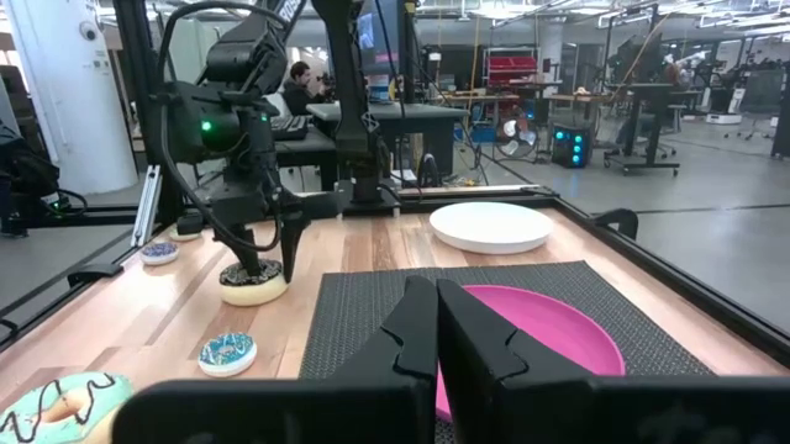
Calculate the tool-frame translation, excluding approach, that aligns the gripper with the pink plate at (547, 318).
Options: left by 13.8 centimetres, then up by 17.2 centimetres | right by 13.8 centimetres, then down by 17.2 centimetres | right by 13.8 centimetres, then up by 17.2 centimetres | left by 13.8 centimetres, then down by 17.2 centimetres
right by 13.8 centimetres, then down by 17.2 centimetres
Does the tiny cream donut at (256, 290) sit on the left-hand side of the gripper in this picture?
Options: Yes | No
Yes
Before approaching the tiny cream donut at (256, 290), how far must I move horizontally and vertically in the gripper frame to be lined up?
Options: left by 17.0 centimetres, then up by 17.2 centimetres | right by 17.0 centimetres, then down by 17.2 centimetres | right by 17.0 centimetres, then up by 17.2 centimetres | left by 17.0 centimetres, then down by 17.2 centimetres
left by 17.0 centimetres, then down by 17.2 centimetres
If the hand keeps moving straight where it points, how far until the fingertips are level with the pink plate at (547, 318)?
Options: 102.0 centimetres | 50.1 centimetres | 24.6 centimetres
24.6 centimetres
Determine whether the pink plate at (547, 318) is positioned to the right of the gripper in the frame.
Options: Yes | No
Yes
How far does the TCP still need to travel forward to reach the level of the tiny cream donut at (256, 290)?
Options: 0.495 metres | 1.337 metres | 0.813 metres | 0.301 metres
0.301 metres
